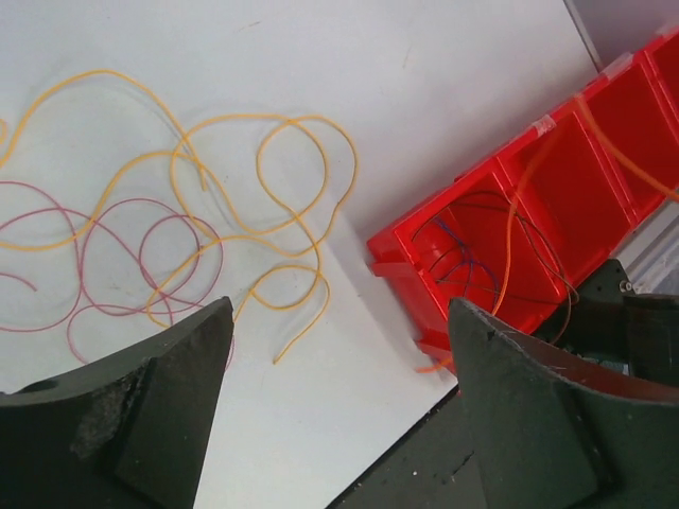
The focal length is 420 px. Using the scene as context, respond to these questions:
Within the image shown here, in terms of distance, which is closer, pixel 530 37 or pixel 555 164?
pixel 555 164

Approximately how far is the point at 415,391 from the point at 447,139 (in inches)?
10.22

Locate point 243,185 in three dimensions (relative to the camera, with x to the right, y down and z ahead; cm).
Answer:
(-8.5, -6.2, 35.3)

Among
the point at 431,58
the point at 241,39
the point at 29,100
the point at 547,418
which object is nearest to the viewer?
the point at 547,418

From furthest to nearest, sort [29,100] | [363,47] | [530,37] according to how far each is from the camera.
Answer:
[530,37], [363,47], [29,100]

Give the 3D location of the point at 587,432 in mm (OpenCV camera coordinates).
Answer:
(39, 28, 65)

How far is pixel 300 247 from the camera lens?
0.369 metres

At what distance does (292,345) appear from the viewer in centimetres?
36.1

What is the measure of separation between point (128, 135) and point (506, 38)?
1.366 feet

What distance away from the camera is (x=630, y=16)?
0.531 m

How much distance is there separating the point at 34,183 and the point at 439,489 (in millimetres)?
438

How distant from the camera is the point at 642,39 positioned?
0.534 meters

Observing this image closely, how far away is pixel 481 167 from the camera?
34.9cm

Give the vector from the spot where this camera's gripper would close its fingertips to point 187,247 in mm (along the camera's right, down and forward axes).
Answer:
(-124, -26, 185)

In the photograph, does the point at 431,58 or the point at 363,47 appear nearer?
the point at 363,47

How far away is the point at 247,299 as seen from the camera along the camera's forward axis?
349 millimetres

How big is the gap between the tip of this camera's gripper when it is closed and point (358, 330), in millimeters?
241

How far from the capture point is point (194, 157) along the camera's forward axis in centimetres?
34.0

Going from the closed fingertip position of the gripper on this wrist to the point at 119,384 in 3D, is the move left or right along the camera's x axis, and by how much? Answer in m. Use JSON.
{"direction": "left", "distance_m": 0.039}

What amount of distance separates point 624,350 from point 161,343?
1.426 feet

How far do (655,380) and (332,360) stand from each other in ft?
0.913

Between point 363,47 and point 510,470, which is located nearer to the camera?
point 510,470

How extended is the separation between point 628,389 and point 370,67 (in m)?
0.397

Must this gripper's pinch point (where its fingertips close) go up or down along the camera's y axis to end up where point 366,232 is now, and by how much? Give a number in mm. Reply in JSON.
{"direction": "up", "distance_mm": 41}

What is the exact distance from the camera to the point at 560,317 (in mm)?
446

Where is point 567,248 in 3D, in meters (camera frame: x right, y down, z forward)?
(0.258, -0.011, 0.475)

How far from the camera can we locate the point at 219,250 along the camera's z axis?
0.343 m
